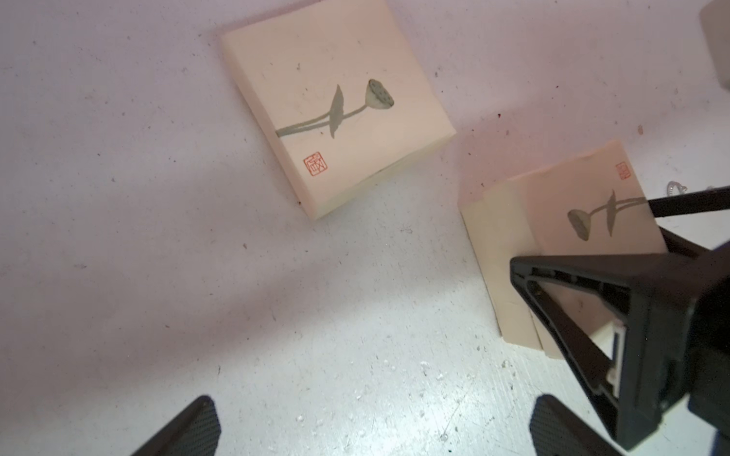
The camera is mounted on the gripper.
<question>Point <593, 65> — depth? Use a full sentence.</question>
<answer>From where the picture was taken, point <593, 65> is about 26.0cm away.</answer>
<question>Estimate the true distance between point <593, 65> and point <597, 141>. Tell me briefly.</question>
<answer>The straight-line distance between point <593, 65> and point <597, 141> is 6.1cm.</answer>
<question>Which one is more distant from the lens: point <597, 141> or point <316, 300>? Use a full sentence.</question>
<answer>Checking point <597, 141> against point <316, 300>, the farther from the camera turns out to be point <597, 141>.</answer>
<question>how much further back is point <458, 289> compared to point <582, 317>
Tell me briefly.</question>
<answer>With point <582, 317> set to zero depth, point <458, 289> sits at 5.1cm.</answer>
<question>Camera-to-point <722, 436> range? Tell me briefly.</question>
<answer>By my estimate, point <722, 436> is 9.6cm from the camera.</answer>
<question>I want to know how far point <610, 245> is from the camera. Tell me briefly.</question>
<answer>Point <610, 245> has a depth from the camera of 16.6cm.</answer>
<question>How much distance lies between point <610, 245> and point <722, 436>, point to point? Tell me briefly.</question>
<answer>Going straight from point <610, 245> to point <722, 436> covers 8.8cm.</answer>
